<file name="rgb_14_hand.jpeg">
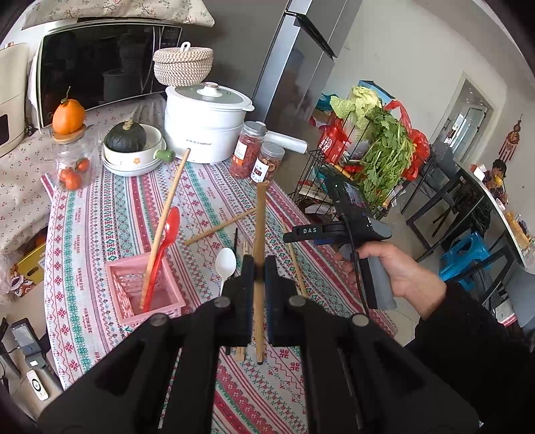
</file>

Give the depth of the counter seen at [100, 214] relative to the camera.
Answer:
32.3 cm.
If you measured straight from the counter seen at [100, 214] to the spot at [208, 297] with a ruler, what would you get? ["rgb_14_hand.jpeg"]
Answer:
It comes to 27.1 cm.
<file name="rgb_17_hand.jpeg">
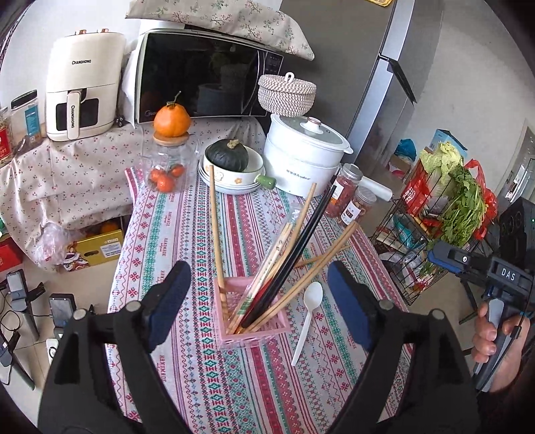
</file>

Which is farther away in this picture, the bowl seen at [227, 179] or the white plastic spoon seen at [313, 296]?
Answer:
The bowl, it's more distant.
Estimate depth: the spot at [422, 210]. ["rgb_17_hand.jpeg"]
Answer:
It's roughly 46.1 cm from the lens.
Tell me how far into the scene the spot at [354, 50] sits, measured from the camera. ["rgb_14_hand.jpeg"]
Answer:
Approximately 191.2 cm.
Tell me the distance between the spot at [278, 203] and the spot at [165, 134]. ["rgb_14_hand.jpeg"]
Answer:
Best guess: 35.8 cm.
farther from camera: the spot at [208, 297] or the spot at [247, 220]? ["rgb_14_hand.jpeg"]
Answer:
The spot at [247, 220], I'd say.
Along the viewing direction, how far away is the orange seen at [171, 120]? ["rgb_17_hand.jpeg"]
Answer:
Somewhere near 36.3 cm.
